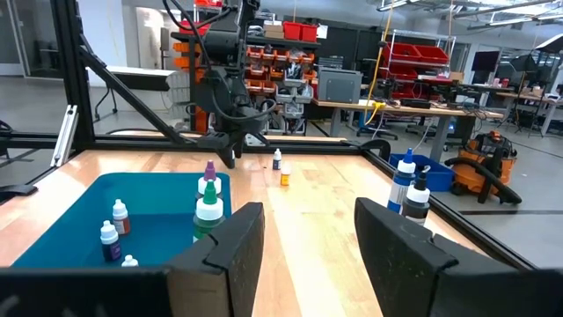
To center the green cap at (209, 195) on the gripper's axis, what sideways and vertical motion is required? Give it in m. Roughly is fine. Left: 0.09 meters; down: 0.08 meters
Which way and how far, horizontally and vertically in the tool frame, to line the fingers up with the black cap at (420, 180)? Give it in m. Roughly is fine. Right: 0.18 meters; down: 0.10 meters
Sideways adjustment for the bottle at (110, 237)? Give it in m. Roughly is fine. Left: 0.21 meters
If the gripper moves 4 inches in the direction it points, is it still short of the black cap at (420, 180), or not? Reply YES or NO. YES
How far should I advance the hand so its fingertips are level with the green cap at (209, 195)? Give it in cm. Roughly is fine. 17 centimeters
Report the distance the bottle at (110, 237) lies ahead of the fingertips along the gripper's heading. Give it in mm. 180 millimeters
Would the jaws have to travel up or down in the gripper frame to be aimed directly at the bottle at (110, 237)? Down
